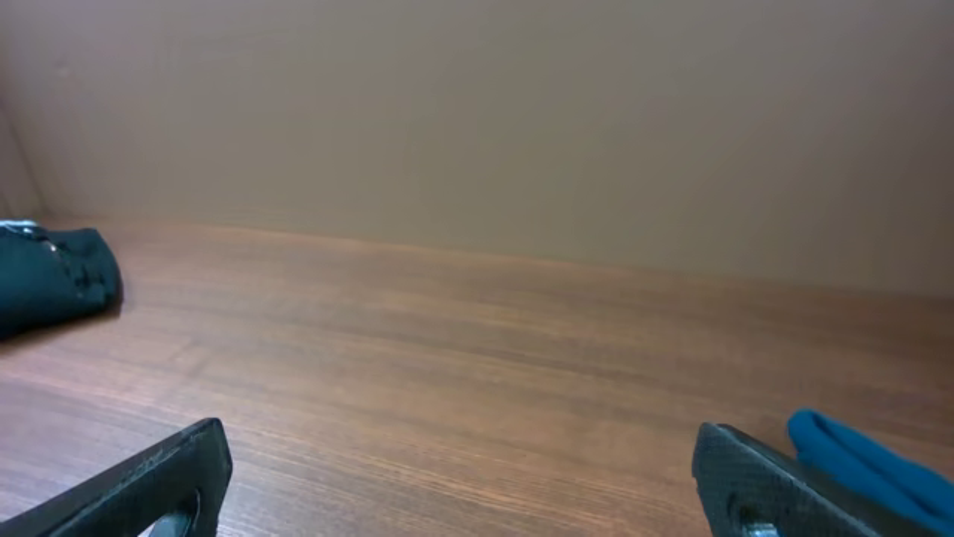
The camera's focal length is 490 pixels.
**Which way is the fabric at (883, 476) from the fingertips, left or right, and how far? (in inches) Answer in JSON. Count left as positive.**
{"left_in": -9.8}

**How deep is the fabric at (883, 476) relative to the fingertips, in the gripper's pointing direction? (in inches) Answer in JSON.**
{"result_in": 5.6}

